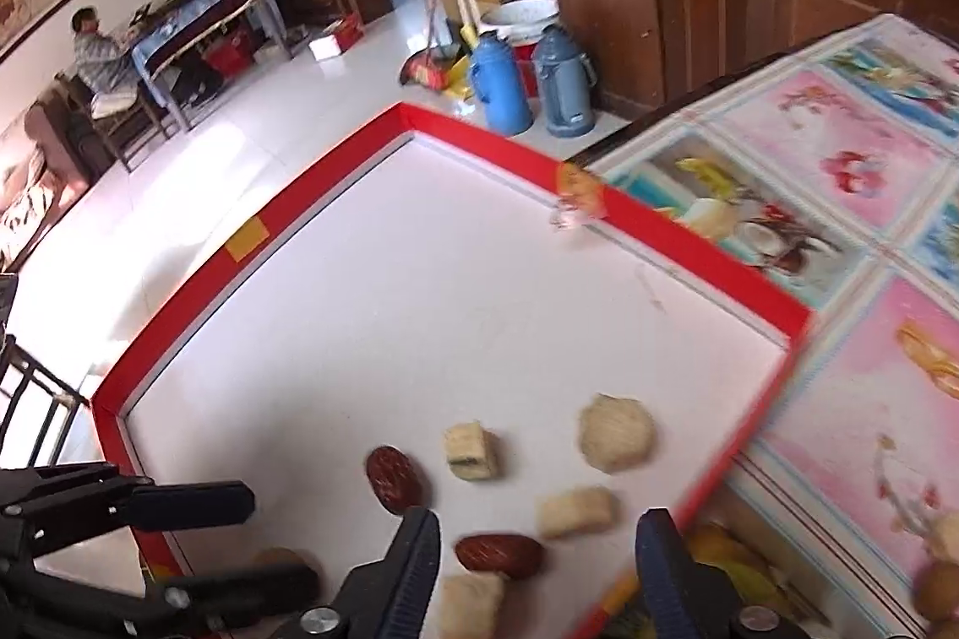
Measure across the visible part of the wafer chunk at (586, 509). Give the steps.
Actual span ≈ 2.7 cm
Endpoints: (536, 517), (616, 505)
Span in pixels = sqrt((616 - 536)^2 + (517 - 505)^2) = 81 px
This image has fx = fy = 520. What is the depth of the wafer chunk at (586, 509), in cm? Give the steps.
Depth = focal length * actual span / span in pixels = 520 * 2.7 / 81 = 17.3 cm
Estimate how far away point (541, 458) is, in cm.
19.5
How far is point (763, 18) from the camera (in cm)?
101.6
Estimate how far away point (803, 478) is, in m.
0.180
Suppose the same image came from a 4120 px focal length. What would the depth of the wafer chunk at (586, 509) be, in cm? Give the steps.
Depth = focal length * actual span / span in pixels = 4120 * 2.7 / 81 = 137.3 cm
